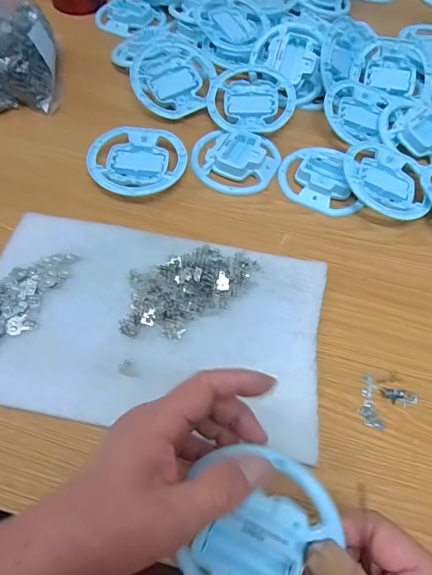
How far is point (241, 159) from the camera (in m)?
0.458
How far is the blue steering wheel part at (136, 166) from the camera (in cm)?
45.5
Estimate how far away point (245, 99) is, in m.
0.491
